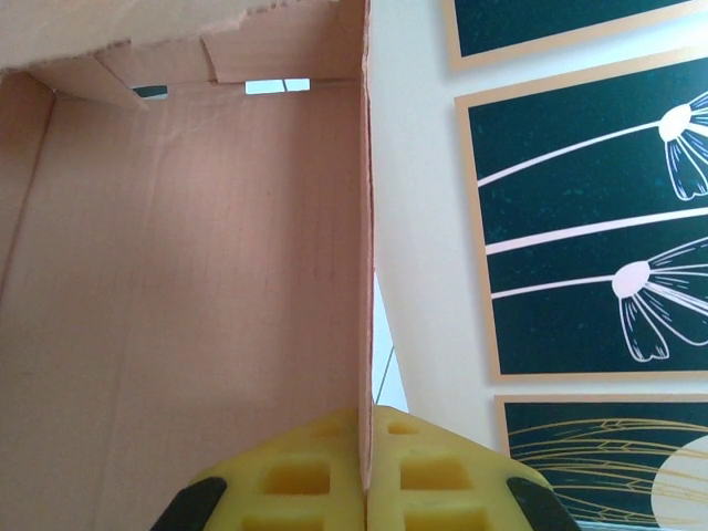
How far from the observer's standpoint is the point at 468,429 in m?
0.567

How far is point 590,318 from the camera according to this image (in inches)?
18.10

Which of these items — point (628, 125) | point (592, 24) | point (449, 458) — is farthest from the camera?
point (628, 125)

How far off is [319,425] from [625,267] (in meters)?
0.443

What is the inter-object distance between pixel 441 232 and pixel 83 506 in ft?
1.299

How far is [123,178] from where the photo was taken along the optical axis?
0.428 ft

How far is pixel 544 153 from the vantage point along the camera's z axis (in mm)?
400

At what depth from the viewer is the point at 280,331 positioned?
0.390 feet

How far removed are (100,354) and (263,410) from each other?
1.90 inches

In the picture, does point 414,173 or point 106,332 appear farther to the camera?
point 414,173

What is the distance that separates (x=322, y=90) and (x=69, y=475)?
126 millimetres

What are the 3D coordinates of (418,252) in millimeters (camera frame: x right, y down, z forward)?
(70, -19, 474)

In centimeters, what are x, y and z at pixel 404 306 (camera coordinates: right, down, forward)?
(5.8, 4.2, 50.4)

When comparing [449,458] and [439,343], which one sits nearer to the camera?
[449,458]

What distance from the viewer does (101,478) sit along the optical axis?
11.0 cm

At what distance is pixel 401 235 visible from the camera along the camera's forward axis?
0.469m

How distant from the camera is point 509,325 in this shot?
1.598 ft

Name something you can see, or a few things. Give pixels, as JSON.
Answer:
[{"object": "upright side wall", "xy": [367, 221]}]
